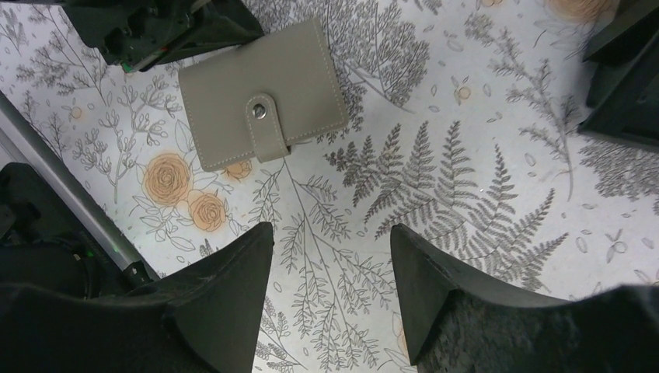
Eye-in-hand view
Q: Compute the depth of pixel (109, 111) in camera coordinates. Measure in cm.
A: 25.8 centimeters
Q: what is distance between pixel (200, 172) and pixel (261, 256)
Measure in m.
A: 0.141 meters
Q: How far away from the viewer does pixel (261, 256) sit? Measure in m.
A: 0.127 meters
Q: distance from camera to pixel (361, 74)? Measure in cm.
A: 22.8 centimeters
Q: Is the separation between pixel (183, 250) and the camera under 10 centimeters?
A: no
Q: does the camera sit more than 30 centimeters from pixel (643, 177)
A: no
